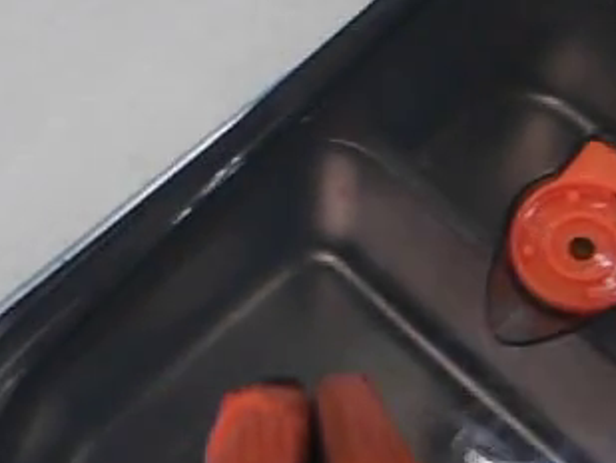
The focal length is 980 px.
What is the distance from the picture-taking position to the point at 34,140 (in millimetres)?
290

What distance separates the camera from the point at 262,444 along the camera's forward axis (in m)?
0.098

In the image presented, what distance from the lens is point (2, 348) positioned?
201mm

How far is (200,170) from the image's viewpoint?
0.219 m

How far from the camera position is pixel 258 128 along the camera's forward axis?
223 millimetres

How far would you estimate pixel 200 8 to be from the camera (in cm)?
31.6

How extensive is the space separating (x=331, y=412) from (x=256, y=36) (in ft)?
0.728

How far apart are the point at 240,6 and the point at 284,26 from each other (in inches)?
0.65

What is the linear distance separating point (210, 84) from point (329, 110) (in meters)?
0.071

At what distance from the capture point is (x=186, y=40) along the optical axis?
12.21 inches

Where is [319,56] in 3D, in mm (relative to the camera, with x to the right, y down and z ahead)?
(3, -41, 228)

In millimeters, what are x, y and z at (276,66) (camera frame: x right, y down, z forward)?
(-10, -52, 306)

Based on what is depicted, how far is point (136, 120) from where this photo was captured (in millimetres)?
295

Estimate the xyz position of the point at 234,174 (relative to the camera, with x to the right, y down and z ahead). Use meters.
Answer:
(-0.017, -0.013, 0.223)

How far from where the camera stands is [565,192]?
0.697ft

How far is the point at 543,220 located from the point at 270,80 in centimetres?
12.1
